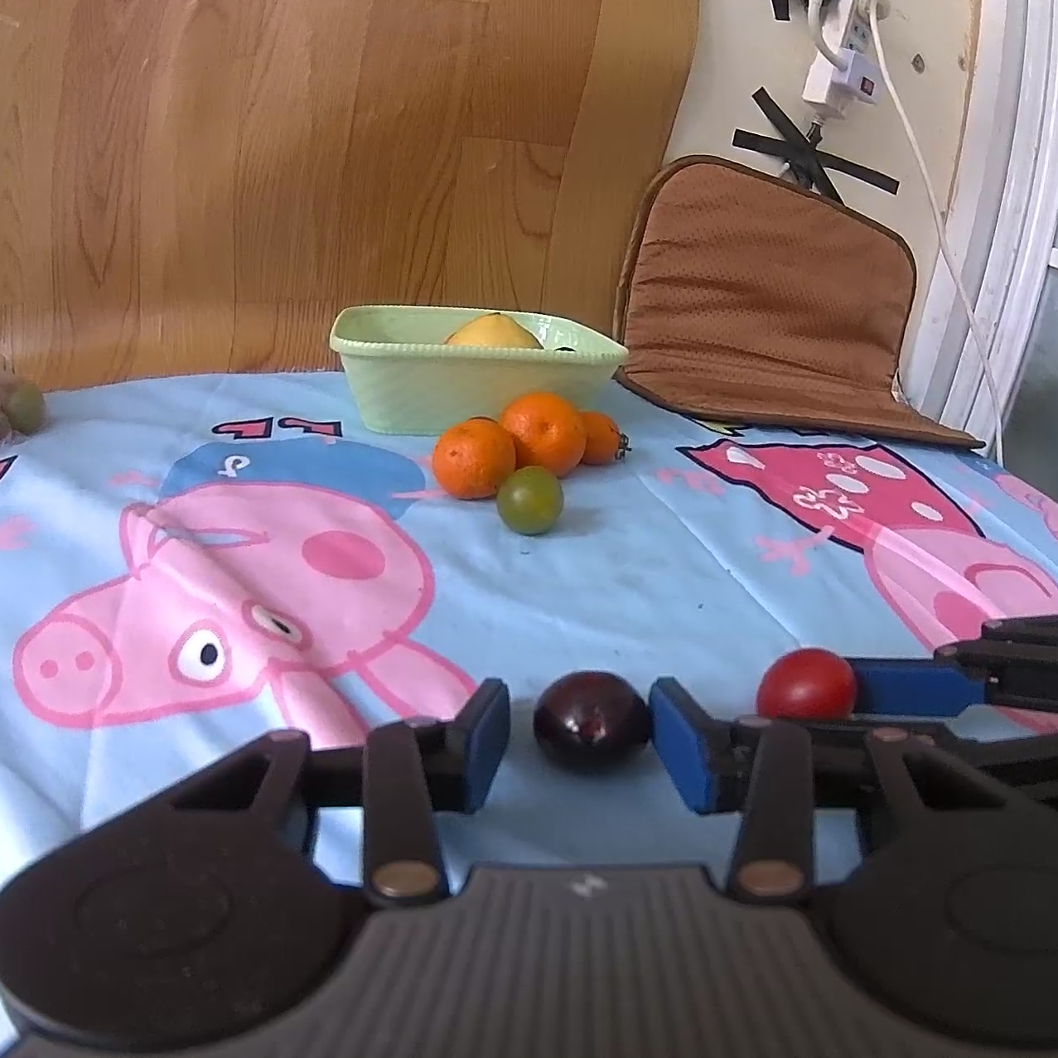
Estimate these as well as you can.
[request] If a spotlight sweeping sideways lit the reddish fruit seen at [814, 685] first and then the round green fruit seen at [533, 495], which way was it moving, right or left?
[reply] Left
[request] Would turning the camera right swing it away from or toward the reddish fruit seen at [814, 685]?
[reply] Toward
